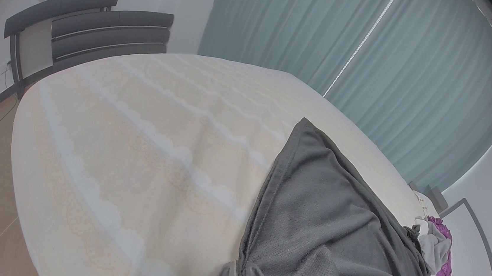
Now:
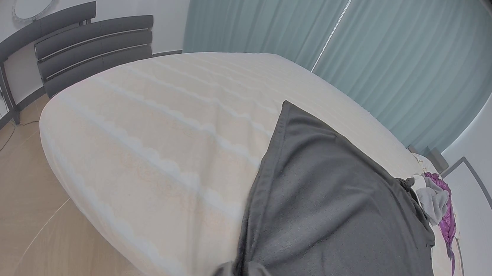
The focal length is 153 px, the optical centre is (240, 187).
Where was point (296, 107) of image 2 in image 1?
[307, 135]
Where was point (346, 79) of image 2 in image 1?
[356, 108]
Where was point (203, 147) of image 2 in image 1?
[166, 185]
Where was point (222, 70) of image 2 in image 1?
[227, 78]
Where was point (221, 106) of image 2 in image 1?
[211, 122]
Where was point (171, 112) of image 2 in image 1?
[140, 123]
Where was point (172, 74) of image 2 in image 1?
[166, 74]
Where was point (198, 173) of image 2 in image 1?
[148, 230]
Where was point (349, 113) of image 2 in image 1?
[359, 145]
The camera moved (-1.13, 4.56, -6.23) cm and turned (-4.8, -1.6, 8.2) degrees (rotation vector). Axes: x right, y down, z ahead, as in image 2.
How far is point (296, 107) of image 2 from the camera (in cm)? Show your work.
In image 1: (307, 135)
Lens distortion: too large to triangulate
Depth by eye ≈ 31.9 cm
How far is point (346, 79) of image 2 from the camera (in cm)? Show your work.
In image 1: (356, 108)
Lens distortion: too large to triangulate
Depth by eye ≈ 106.6 cm
